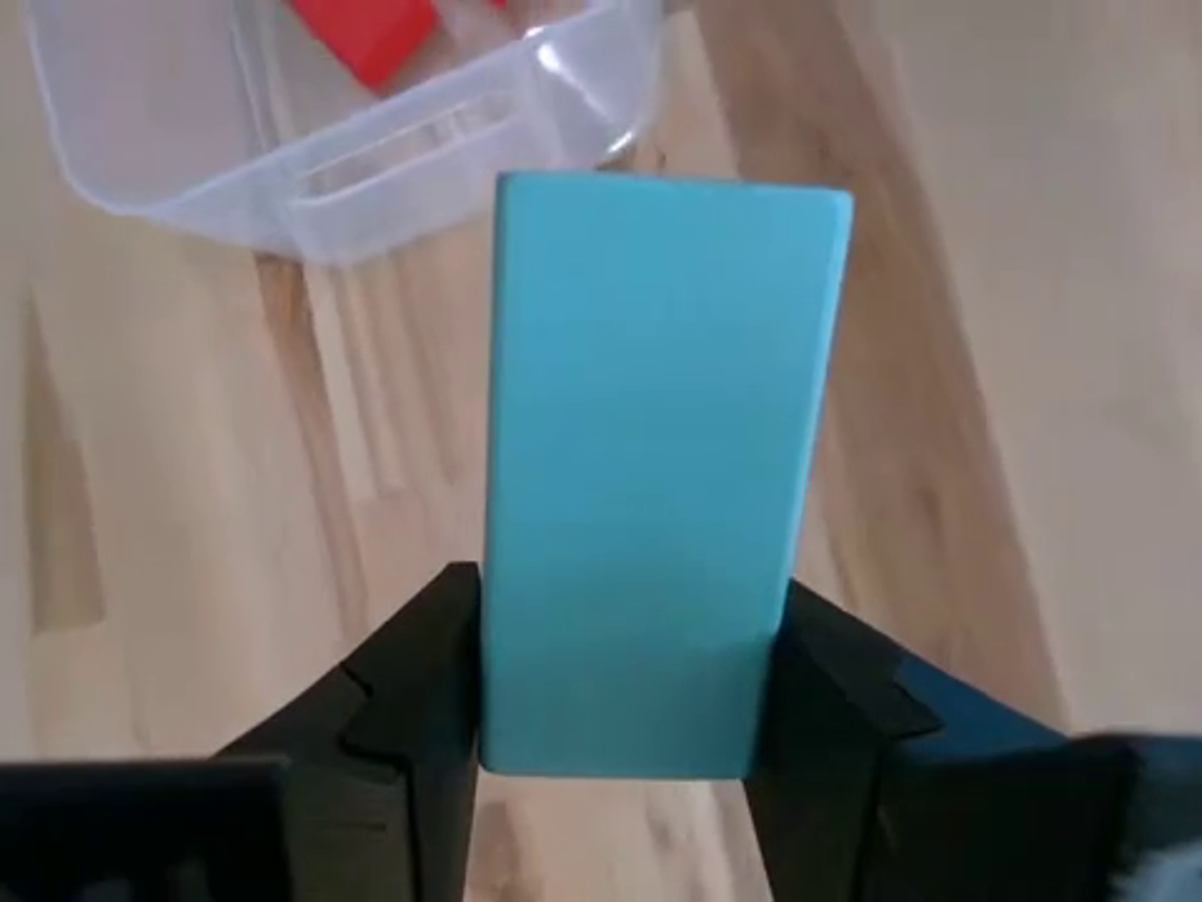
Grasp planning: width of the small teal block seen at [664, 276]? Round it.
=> Roughly 3cm.
